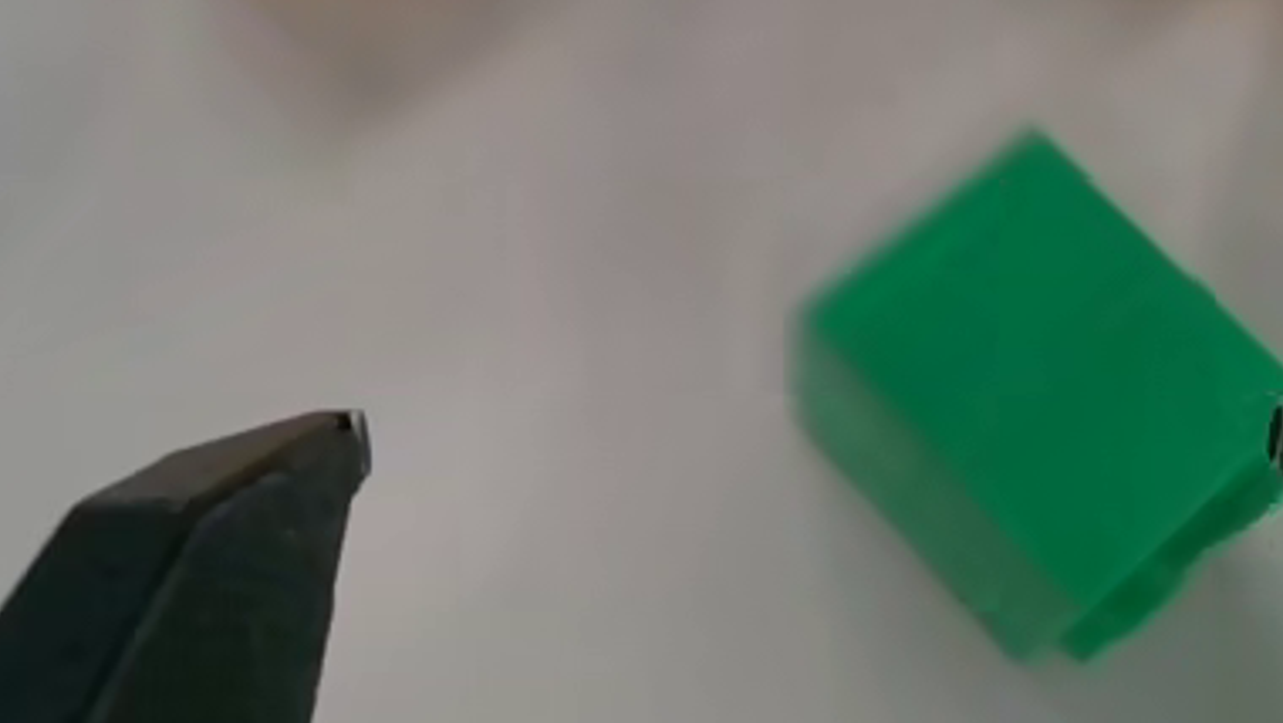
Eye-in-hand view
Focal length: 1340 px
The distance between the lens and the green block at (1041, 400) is 124 mm.
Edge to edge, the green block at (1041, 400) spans 43 mm.
